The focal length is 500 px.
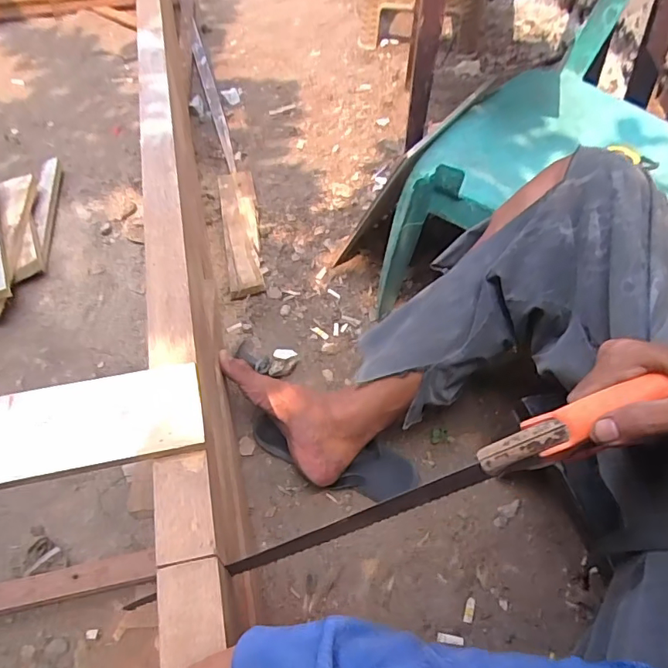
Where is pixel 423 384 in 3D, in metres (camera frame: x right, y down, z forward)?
(0.114, 0.068, 0.635)

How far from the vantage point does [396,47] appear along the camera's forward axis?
1.48 meters

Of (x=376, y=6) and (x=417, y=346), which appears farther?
(x=376, y=6)

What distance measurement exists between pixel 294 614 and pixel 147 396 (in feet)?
1.15

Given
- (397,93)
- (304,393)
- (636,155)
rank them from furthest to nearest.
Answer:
(397,93), (636,155), (304,393)

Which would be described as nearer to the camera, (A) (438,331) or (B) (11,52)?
(A) (438,331)

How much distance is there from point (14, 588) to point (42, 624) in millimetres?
57

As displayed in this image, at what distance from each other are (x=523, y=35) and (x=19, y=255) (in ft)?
4.64

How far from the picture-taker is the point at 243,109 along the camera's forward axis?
4.258ft

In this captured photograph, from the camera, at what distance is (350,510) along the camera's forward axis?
67.6 centimetres

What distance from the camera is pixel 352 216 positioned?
1.04m

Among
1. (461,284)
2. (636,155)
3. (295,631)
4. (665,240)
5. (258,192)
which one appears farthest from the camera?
(258,192)

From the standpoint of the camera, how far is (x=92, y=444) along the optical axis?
405mm

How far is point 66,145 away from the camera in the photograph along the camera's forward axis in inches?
45.48

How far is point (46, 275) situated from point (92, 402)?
0.61 meters

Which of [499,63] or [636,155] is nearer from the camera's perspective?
[636,155]

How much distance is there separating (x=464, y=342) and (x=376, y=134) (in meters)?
0.80

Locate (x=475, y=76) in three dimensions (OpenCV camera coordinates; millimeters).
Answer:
(371, -663, 1411)

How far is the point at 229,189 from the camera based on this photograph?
1.07 metres

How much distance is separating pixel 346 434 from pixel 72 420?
34.9 cm

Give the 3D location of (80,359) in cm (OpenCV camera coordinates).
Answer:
(-41.5, 4.5, 80.9)

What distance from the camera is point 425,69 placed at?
3.117 ft

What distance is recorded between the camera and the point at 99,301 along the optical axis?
2.981 feet
